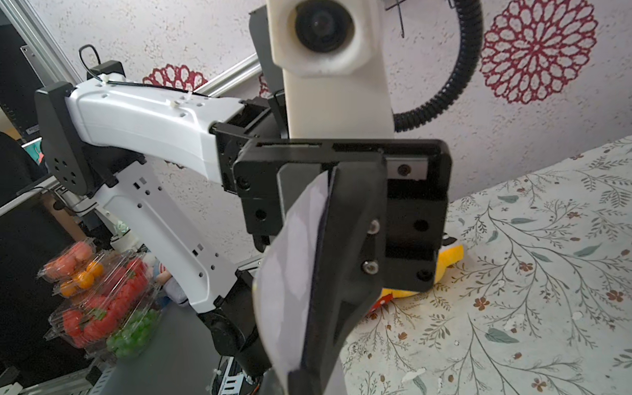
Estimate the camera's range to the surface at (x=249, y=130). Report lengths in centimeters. 26.0 cm from the camera.
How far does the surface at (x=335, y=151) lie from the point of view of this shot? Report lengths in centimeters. 15.5 cm or so.
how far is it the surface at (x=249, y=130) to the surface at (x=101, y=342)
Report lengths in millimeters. 695 mm or so.
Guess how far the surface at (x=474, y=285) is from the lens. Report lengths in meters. 0.479 m, roughly.
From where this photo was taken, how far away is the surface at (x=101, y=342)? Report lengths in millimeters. It's 702 mm away.
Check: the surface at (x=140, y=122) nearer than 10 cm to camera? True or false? False
